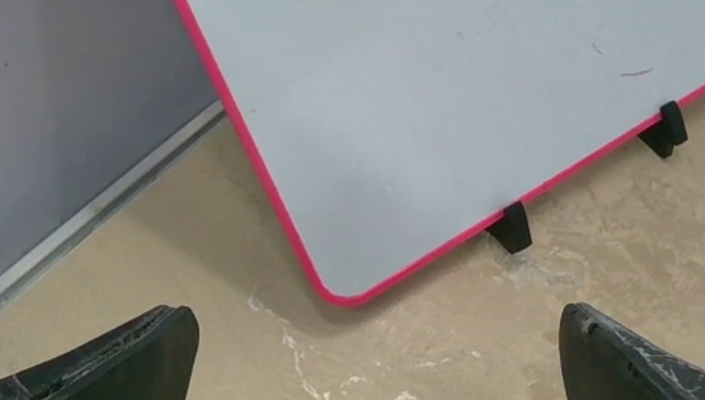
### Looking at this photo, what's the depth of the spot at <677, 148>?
The spot at <677, 148> sits about 474 mm away.

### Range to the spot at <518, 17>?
389 mm.

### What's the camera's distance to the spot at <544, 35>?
That's 398 mm.

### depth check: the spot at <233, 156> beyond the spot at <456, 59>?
Yep

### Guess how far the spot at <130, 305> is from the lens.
The depth is 399 mm.

